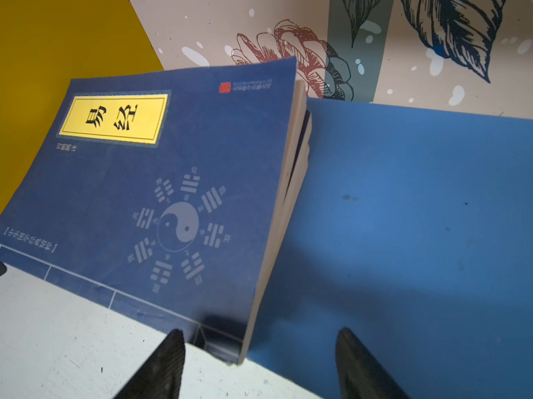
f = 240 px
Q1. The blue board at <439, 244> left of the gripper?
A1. No

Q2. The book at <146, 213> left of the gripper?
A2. Yes

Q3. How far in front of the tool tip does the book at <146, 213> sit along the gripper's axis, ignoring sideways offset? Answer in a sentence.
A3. Moving straight along its axis, the tool tip reaches the level of the book at <146, 213> after 5.4 cm.

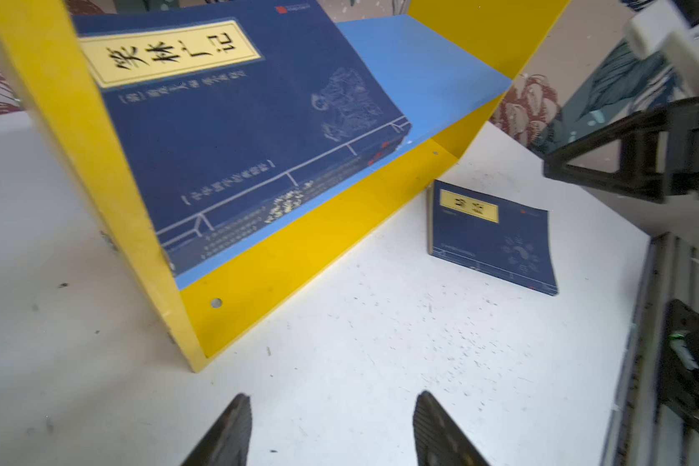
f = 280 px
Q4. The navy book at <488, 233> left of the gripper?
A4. No

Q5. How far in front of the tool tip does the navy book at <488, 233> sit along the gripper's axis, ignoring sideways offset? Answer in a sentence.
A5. Moving straight along its axis, the tool tip reaches the level of the navy book at <488, 233> after 31.3 cm.

